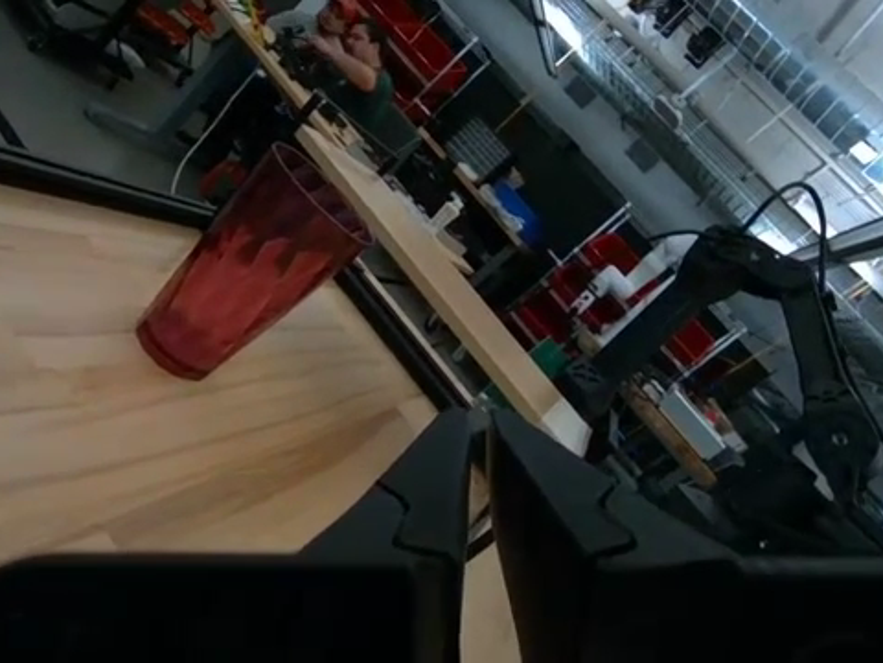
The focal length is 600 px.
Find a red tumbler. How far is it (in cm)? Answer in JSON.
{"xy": [284, 238], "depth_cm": 37.0}
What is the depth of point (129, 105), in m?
3.221
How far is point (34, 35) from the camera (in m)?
2.920
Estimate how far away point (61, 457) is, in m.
0.296
